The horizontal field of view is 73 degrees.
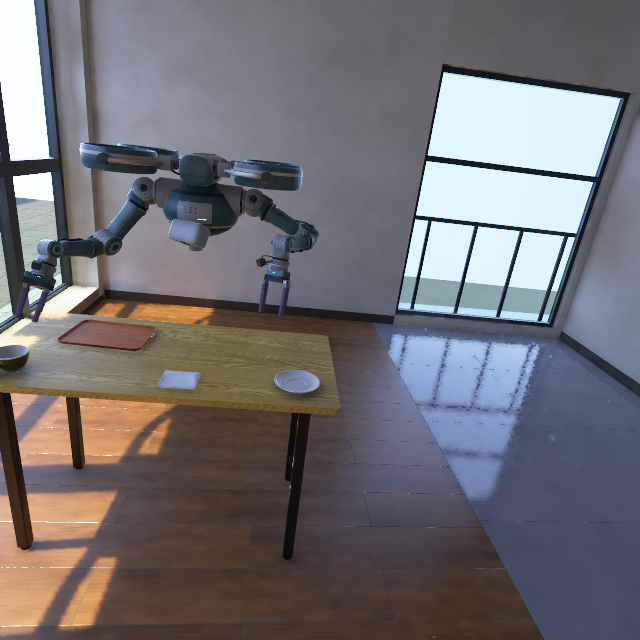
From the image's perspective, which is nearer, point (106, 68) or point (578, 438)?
point (578, 438)

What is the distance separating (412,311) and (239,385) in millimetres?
3171

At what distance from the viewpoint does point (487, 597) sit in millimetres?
1673

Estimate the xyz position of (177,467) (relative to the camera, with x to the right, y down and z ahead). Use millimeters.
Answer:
(-698, 723, 2131)

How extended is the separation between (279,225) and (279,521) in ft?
4.140

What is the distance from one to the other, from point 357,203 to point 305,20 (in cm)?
145.7

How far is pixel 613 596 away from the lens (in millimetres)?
1742

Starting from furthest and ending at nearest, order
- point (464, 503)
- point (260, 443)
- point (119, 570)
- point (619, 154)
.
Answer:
point (619, 154), point (260, 443), point (464, 503), point (119, 570)

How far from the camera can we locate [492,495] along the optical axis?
2207 mm

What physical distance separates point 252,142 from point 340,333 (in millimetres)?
1817

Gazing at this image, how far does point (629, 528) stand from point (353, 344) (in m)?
2.210

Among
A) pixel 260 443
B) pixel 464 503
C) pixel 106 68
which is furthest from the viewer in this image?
pixel 106 68

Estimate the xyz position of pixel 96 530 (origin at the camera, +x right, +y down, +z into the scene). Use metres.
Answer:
(-0.898, 0.846, 1.747)

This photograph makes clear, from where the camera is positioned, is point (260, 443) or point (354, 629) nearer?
point (354, 629)

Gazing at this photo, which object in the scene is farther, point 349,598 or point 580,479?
point 580,479

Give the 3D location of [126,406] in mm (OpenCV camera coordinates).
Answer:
(-1134, 507, 2548)

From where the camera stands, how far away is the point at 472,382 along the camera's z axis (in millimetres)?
3363

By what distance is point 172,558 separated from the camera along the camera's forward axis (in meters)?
1.671

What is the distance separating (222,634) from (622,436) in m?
2.753

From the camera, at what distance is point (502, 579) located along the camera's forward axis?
175.6 centimetres

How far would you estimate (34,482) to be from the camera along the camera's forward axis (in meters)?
1.939

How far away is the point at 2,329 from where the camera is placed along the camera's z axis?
9.631 feet

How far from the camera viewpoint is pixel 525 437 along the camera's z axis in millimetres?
2736
